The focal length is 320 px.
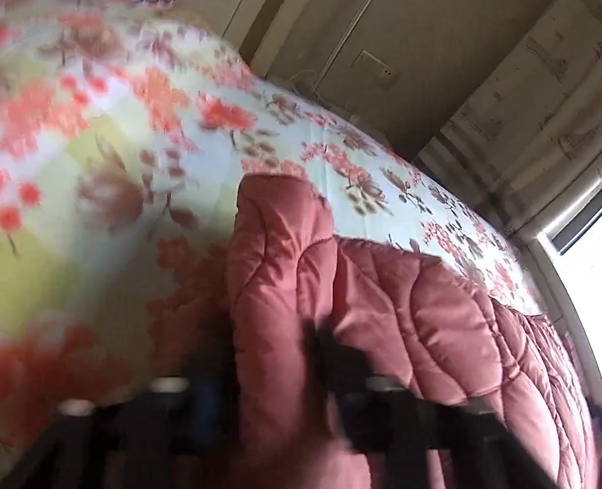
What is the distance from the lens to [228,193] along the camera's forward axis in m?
0.25

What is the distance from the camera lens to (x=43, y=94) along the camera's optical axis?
0.15 meters

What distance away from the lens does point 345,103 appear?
1153 millimetres

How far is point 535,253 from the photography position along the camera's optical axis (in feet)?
2.19

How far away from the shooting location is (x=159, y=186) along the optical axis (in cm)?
21.4

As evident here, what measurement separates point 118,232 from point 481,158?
3.549 ft

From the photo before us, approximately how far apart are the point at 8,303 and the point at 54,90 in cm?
16.4

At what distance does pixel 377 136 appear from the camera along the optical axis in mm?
1139

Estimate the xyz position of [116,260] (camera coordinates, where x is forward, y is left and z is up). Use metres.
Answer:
(0.160, 0.106, -0.009)

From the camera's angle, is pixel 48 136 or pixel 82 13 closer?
pixel 48 136

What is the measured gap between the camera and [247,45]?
95.4cm

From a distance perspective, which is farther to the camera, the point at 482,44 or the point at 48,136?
the point at 482,44

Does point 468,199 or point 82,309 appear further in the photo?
point 468,199

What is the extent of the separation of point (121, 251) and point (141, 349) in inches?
2.42

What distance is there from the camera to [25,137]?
0.13m

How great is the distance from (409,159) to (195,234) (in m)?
1.30

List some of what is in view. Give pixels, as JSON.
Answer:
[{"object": "cover", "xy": [406, 311]}]

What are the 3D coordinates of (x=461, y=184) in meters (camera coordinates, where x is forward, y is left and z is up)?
(0.969, -0.554, 0.206)
